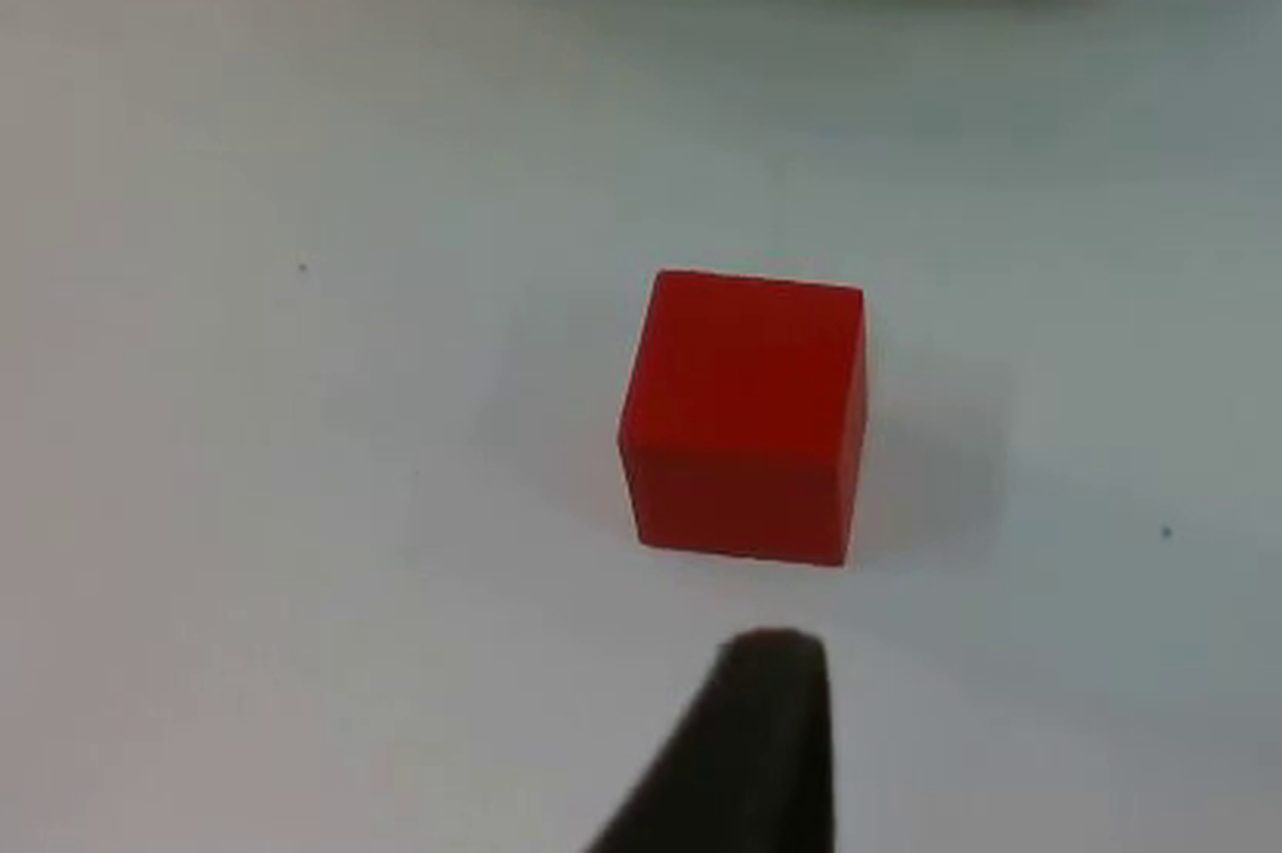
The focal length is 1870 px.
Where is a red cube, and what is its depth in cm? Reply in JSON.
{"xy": [744, 408], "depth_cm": 41.0}
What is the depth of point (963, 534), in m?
0.449
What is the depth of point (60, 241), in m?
0.506
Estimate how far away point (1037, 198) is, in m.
0.517
